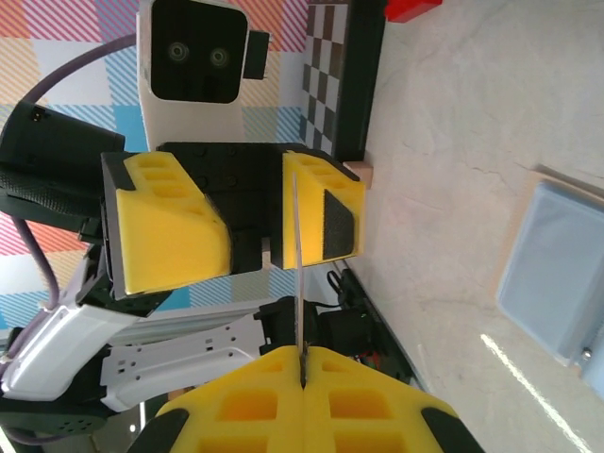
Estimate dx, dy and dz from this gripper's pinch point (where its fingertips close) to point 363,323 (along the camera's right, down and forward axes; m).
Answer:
(0.085, 0.090, 0.393)

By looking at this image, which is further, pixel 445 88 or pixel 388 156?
pixel 388 156

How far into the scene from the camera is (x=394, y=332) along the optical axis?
1.483ft

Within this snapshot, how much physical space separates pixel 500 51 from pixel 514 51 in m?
0.013

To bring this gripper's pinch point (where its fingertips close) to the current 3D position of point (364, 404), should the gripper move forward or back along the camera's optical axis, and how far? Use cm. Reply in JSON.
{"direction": "back", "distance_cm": 2.2}

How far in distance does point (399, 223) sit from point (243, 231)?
0.882 feet

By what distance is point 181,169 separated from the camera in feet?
0.455

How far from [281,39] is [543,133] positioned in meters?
0.458

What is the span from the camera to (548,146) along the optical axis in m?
0.234

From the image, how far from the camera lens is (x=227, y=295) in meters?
0.797

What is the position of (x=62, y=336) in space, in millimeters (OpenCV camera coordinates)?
(-204, 94, 319)

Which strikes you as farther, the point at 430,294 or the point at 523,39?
the point at 430,294

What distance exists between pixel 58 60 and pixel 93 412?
0.469m

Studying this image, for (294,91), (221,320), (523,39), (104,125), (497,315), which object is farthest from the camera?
(221,320)

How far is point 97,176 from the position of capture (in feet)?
0.714

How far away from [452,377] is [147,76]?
1.145 feet

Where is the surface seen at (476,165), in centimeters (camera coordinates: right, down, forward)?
(14.4, -5.0, 29.7)

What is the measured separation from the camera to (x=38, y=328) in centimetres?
33.7

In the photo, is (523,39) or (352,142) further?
(352,142)

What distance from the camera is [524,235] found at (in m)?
0.245

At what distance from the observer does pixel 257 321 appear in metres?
0.456

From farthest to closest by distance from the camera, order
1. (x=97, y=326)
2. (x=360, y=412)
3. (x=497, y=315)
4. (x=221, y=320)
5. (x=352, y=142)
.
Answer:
1. (x=221, y=320)
2. (x=352, y=142)
3. (x=97, y=326)
4. (x=497, y=315)
5. (x=360, y=412)

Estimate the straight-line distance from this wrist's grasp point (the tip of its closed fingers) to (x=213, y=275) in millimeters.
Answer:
39

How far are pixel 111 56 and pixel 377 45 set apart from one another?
379 mm

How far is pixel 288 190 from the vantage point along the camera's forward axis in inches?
6.72

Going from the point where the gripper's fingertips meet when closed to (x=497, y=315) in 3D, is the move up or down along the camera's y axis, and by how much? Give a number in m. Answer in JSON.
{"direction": "down", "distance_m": 0.033}

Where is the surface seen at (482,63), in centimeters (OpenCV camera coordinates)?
(14.2, -12.6, 28.1)
